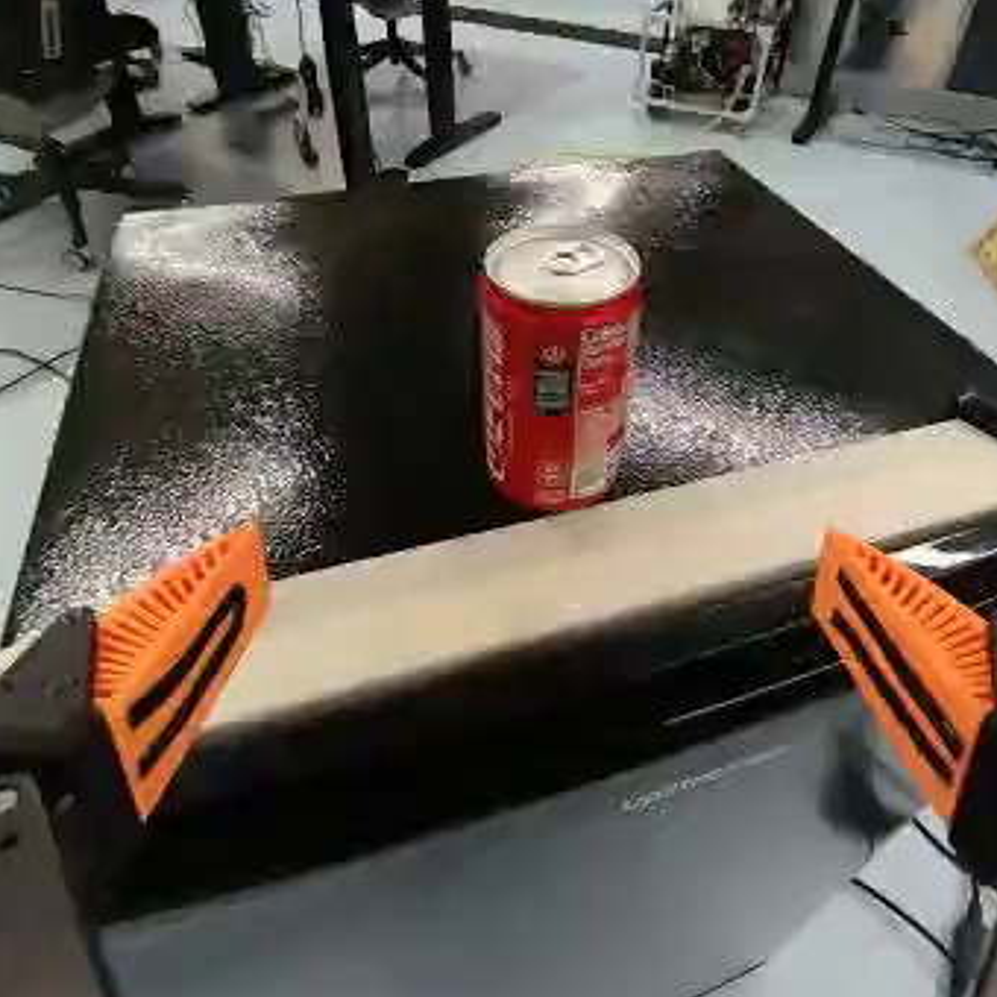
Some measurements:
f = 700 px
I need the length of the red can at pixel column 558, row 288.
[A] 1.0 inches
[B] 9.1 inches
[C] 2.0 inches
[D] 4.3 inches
D
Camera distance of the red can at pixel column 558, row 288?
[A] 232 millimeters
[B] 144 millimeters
A
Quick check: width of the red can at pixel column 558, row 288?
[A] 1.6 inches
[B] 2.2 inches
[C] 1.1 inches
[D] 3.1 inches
B
